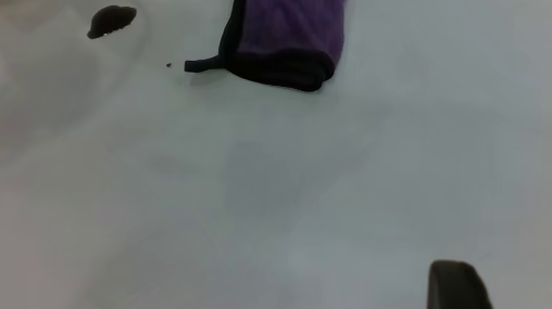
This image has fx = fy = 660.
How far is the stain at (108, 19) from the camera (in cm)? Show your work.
True size ≈ 4.4 cm
Endpoints: (90, 27), (135, 9)
Apparent size = √((135 − 90)² + (27 − 9)²) = 48 px
Distance from the camera = focal length × true size / apparent size = 660 × 4.4 / 48 = 60.5 cm
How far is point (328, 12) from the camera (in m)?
0.590
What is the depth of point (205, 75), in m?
0.577
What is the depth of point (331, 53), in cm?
56.4
